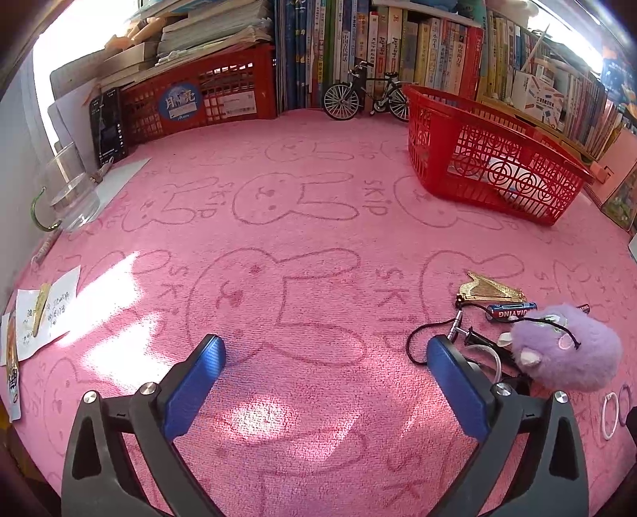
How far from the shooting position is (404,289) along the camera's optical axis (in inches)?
5.33

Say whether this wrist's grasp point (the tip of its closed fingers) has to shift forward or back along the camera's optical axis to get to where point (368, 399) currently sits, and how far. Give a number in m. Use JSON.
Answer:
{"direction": "back", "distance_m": 0.033}

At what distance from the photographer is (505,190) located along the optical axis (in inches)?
6.49

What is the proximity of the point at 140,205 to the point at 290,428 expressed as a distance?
0.811ft

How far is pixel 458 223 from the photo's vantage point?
174 mm

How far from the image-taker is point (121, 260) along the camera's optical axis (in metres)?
0.149

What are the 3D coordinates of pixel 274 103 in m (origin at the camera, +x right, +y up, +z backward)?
(-0.082, 0.274, -0.337)

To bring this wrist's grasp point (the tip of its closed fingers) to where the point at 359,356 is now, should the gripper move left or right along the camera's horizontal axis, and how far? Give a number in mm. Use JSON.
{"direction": "right", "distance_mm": 18}

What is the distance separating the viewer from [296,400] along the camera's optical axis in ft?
0.320

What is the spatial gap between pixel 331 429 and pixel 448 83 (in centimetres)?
52.4

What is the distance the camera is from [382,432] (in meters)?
0.087

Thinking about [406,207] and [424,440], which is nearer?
[424,440]

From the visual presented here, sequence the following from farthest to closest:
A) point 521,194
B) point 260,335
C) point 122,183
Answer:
point 122,183, point 521,194, point 260,335

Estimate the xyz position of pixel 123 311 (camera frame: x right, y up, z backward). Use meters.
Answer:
(-0.134, -0.030, -0.121)

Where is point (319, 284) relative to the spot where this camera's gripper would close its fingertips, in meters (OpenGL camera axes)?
(-0.002, 0.025, -0.007)

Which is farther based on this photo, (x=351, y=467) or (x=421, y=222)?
(x=421, y=222)

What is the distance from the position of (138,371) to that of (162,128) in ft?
1.542

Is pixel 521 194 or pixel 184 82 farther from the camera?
pixel 184 82

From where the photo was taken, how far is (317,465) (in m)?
0.078

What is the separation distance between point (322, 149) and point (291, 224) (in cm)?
13.3

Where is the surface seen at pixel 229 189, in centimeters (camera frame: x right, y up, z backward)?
(-8.5, 7.0, -20.2)

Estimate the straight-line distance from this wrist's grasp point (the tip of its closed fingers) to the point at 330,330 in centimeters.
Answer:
1.2

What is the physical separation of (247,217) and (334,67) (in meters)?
0.346

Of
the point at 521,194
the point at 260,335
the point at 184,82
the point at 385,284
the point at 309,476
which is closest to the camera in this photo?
the point at 309,476

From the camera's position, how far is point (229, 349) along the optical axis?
0.112m

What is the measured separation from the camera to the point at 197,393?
77 millimetres

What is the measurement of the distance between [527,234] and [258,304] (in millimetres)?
240
